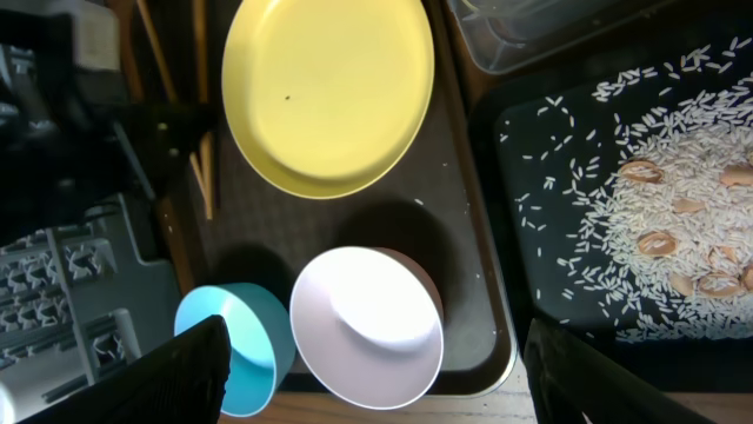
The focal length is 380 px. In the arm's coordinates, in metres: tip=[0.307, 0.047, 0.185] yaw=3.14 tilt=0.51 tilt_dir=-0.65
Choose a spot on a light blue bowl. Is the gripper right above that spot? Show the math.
Light blue bowl: pixel (252, 311)
Where the gripper would land: (483, 231)
Gap right in the image ≈ -0.174 m
Gap up in the image ≈ -0.075 m
Image right, in the arm's axes = (cos(yaw), sin(yaw)) = (cos(3.14), sin(3.14)) = (-1.000, 0.002)
Image up, in the arm's axes = (-sin(yaw), cos(yaw)) = (-0.002, -1.000)
Move = gap right × image right + gap up × image up = -0.174 × (-1.000, 0.002) + (-0.075) × (-0.002, -1.000) = (0.174, 0.075) m
New position = tip + move = (0.307, 0.047) + (0.174, 0.075) = (0.481, 0.122) m
Distance to move = √(0.174² + 0.075²) = 0.189 m
Lined up (within 0.02 m)? 0.189 ≥ 0.02, so no
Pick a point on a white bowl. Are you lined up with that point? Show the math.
White bowl: pixel (365, 307)
Where the gripper would land: (483, 231)
Gap right in the image ≈ -0.093 m
Gap up in the image ≈ -0.073 m
Image right, in the arm's axes = (cos(yaw), sin(yaw)) = (cos(3.14), sin(3.14)) = (-1.000, 0.002)
Image up, in the arm's axes = (-sin(yaw), cos(yaw)) = (-0.002, -1.000)
Move = gap right × image right + gap up × image up = -0.093 × (-1.000, 0.002) + (-0.073) × (-0.002, -1.000) = (0.093, 0.073) m
New position = tip + move = (0.307, 0.047) + (0.093, 0.073) = (0.400, 0.120) m
Distance to move = √(0.093² + 0.073²) = 0.118 m
Lined up (within 0.02 m)? 0.118 ≥ 0.02, so no
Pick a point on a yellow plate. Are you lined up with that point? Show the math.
Yellow plate: pixel (327, 63)
Where the gripper would land: (483, 231)
Gap right in the image ≈ -0.125 m
Gap up in the image ≈ 0.123 m
Image right, in the arm's axes = (cos(yaw), sin(yaw)) = (cos(3.14), sin(3.14)) = (-1.000, 0.002)
Image up, in the arm's axes = (-sin(yaw), cos(yaw)) = (-0.002, -1.000)
Move = gap right × image right + gap up × image up = -0.125 × (-1.000, 0.002) + 0.123 × (-0.002, -1.000) = (0.125, -0.123) m
New position = tip + move = (0.307, 0.047) + (0.125, -0.123) = (0.432, -0.076) m
Distance to move = √(0.125² + (-0.123)²) = 0.175 m
Lined up (within 0.02 m)? 0.175 ≥ 0.02, so no
